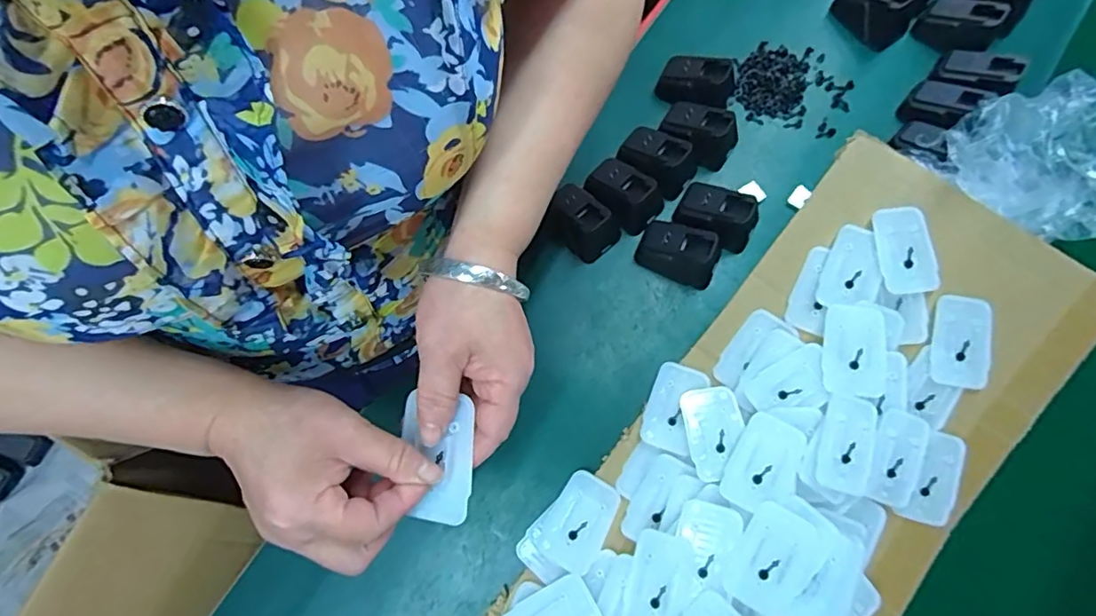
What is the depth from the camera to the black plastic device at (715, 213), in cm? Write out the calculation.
Edges: (683, 193), (753, 228)
Physical size across the line of sight ≈ 6.7 cm
Size in the image = √((753 - 683)² + (228 - 193)²) = 78 px
Focal length ≈ 560 px
Distance = focal length × physical size / size in the image = 560 × 6.7 / 78 = 48.1 cm
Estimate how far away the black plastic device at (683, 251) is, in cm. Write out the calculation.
Edges: (642, 235), (715, 265)
Physical size across the line of sight ≈ 6.8 cm
Size in the image = √((715 - 642)² + (265 - 235)²) = 79 px
Distance = focal length × physical size / size in the image = 560 × 6.8 / 79 = 48.2 cm
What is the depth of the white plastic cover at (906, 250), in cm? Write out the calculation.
Edges: (897, 207), (915, 294)
Physical size across the line of sight ≈ 6.9 cm
Size in the image = √((915 - 897)² + (294 - 207)²) = 89 px
Distance = focal length × physical size / size in the image = 560 × 6.9 / 89 = 43.4 cm
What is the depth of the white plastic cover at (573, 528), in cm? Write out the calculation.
Edges: (604, 481), (548, 561)
Physical size across the line of sight ≈ 7.5 cm
Size in the image = √((604 - 548)² + (561 - 481)²) = 98 px
Distance = focal length × physical size / size in the image = 560 × 7.5 / 98 = 42.9 cm
